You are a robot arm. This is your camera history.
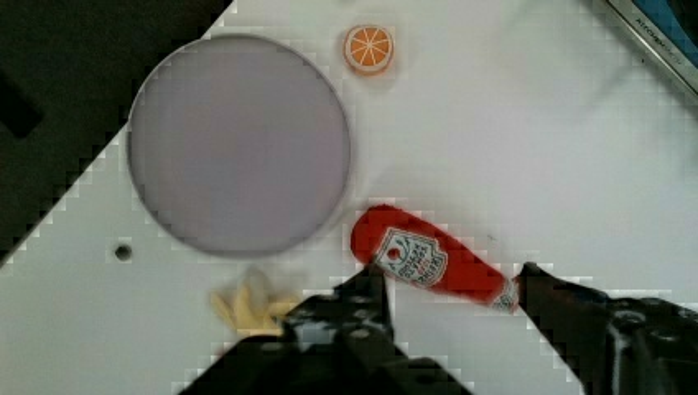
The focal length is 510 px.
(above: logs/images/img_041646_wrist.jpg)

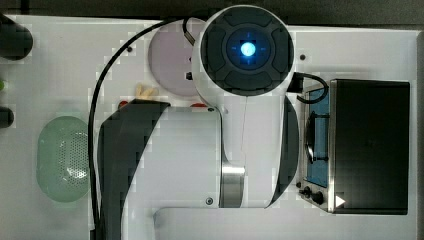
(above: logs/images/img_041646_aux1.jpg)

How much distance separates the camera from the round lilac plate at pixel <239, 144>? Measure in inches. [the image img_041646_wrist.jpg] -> Close to 21.9 inches.
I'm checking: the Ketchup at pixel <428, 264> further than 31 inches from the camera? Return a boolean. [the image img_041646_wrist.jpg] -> false
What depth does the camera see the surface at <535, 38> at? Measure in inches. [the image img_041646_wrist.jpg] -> About 23.3 inches.
